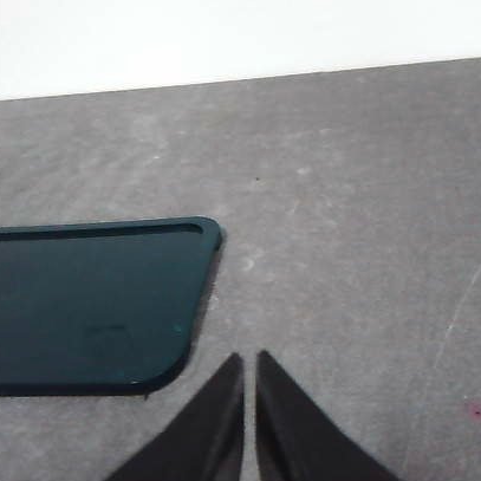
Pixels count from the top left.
**Question:** left/right distance from the fingertips to the dark teal tray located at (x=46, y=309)
Give it in inches.
**Answer:** 5.1 inches left

**Question:** depth from camera for the dark teal tray
Give it in inches.
**Answer:** 13.4 inches

